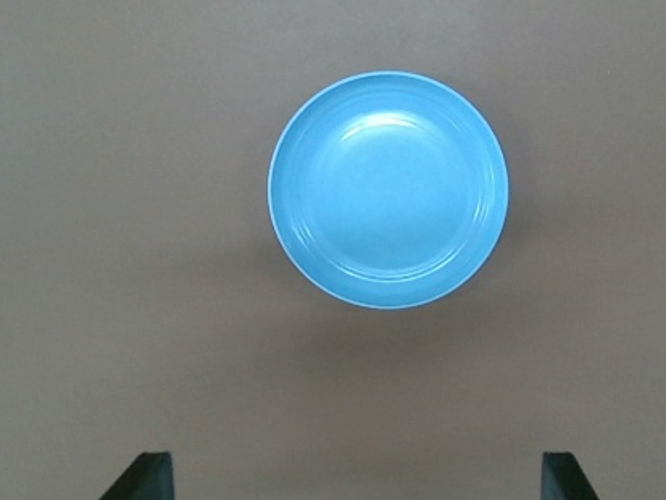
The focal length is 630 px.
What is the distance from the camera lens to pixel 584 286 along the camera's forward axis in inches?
21.21

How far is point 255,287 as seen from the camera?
0.56m

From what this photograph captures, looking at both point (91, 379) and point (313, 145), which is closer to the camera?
point (313, 145)

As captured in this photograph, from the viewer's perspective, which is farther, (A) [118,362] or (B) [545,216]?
(A) [118,362]

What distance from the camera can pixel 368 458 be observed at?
590mm

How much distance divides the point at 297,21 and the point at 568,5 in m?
0.22

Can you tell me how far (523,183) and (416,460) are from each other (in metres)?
0.28

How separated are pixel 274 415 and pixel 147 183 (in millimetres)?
237

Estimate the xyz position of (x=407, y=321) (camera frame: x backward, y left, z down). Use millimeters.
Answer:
(-559, -67, 64)

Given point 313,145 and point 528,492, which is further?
point 528,492

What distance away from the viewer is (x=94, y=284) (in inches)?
22.59

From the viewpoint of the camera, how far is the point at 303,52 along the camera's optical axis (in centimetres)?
51.6

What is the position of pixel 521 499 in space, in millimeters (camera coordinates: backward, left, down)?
(-587, -181, 238)

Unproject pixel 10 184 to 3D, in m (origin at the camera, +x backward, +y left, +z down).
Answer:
(-0.560, 0.274, -0.056)

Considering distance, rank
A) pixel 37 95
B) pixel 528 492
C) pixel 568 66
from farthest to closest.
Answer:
pixel 528 492 → pixel 37 95 → pixel 568 66

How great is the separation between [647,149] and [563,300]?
151 mm

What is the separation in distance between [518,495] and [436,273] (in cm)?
23.8

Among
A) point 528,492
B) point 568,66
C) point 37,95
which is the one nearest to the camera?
point 568,66

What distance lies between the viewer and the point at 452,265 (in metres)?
0.53

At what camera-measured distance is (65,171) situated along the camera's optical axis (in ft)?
1.82

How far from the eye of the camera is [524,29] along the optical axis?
0.50 metres

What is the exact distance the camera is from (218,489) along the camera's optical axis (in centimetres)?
60.9

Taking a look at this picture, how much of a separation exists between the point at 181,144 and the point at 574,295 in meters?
0.37
